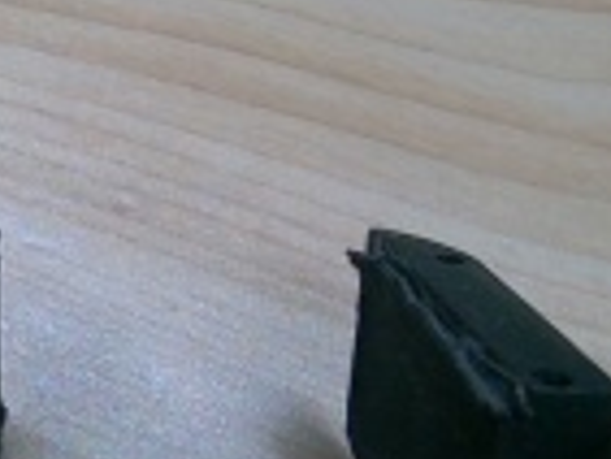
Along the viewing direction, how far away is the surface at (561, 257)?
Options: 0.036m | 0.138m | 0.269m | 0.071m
0.138m

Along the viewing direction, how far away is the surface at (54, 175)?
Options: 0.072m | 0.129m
0.129m

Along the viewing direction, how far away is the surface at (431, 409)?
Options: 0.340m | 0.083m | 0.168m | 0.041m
0.083m

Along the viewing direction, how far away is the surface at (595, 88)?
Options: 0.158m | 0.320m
0.158m

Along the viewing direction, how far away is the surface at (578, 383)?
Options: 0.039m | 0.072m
0.072m

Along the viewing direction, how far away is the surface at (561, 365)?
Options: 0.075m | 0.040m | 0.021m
0.075m

